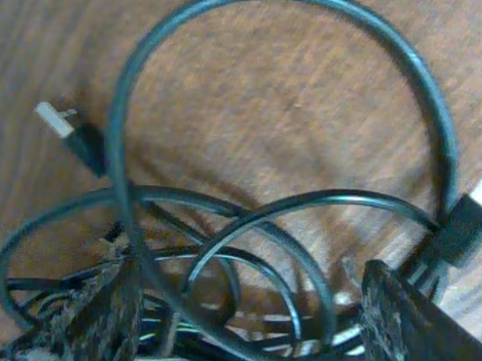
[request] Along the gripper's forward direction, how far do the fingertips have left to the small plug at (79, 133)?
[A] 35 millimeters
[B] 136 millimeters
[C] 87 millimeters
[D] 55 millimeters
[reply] [D] 55 millimeters
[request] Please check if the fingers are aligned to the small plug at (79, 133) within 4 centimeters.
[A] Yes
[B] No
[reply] [B] No
